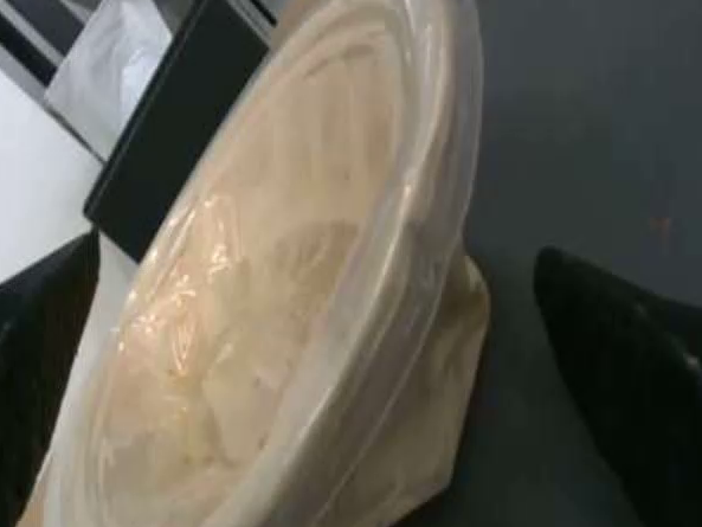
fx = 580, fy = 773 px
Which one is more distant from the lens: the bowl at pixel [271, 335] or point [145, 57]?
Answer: point [145, 57]
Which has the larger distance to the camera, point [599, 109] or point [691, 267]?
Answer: point [599, 109]
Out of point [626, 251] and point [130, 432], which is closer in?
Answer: point [626, 251]
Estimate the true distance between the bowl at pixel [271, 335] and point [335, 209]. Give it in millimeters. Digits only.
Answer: 38
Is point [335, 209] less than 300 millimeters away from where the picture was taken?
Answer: Yes.
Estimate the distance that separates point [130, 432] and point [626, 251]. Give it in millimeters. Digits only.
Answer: 153
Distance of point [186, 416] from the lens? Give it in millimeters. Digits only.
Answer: 194
